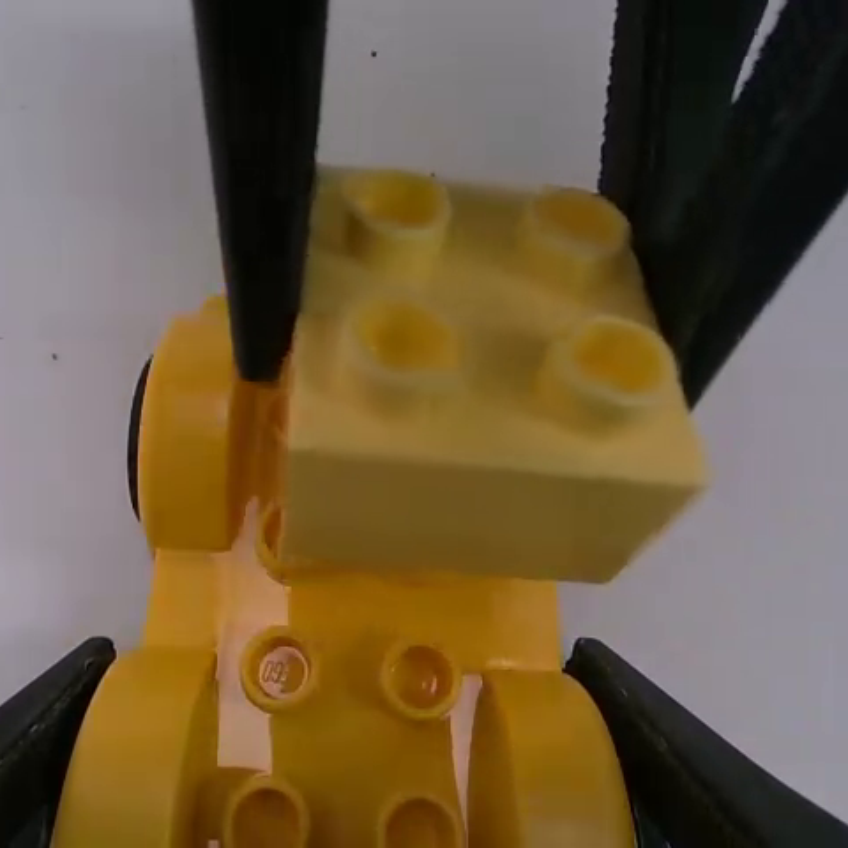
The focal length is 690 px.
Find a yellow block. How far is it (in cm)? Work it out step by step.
Location: (486, 416)
Edges: (290, 364), (681, 390)
Size in the image = √((681 − 290)² + (390 − 364)²) = 392 px
True size ≈ 3.2 cm
Depth = focal length × true size ÷ size in the image = 690 × 3.2 ÷ 392 = 5.6 cm
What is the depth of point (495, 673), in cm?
8.3
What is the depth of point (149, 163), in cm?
14.0
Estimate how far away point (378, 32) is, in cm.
15.8
